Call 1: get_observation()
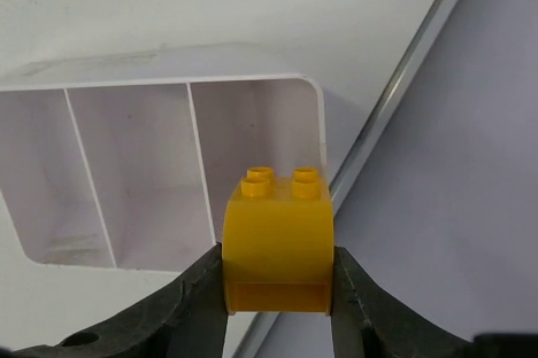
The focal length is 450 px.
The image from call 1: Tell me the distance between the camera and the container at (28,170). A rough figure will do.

25 centimetres

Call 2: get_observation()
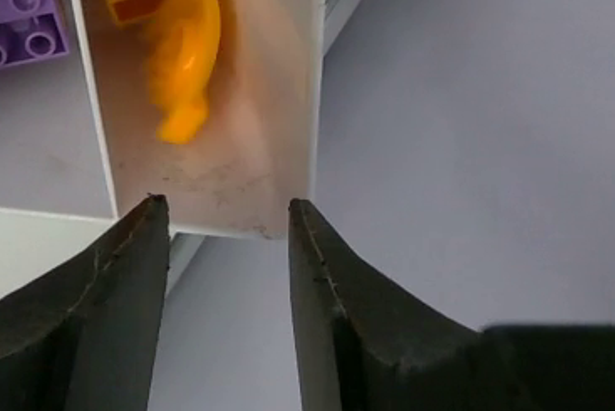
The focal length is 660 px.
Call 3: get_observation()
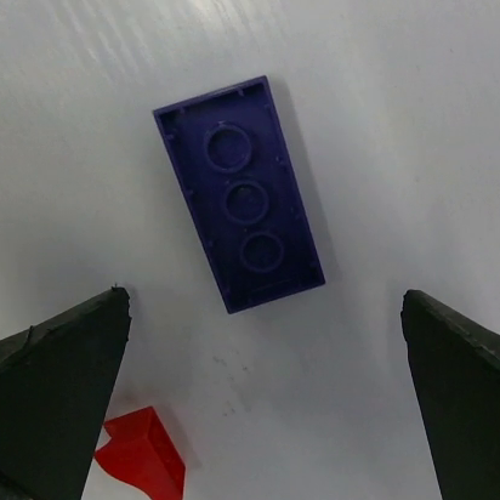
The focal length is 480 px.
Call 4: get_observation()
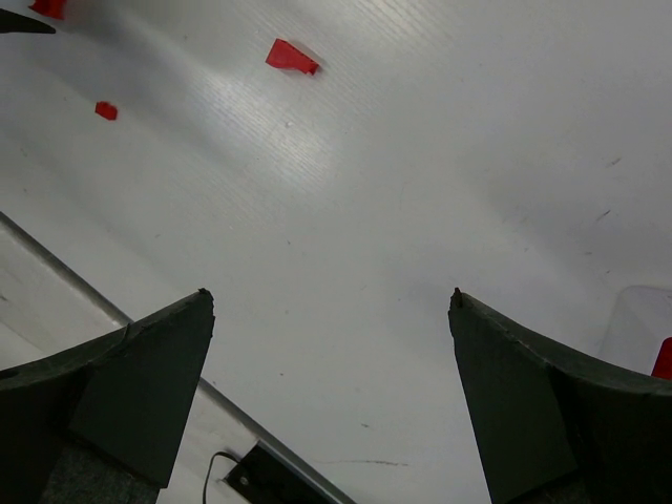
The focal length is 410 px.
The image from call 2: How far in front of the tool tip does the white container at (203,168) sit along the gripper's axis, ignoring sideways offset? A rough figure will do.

3 centimetres

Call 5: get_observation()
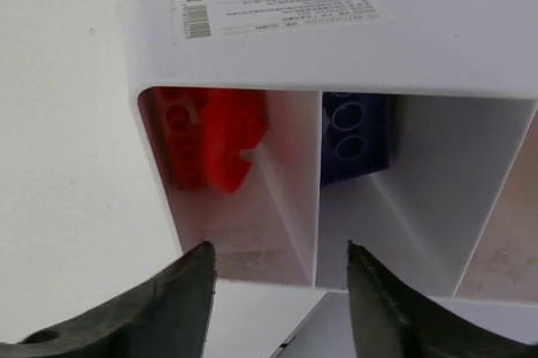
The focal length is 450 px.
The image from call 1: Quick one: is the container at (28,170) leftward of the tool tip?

Yes

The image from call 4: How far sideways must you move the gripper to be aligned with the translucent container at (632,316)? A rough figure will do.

Right: 20 centimetres

